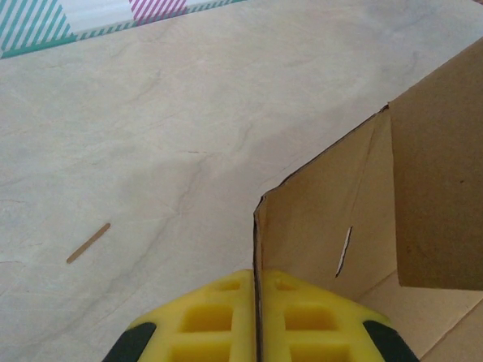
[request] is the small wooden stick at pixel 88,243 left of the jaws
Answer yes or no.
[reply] Yes
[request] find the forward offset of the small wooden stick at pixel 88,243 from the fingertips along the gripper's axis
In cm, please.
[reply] Roughly 12.7 cm
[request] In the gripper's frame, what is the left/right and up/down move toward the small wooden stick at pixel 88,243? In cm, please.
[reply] Left 12.9 cm / down 8.7 cm
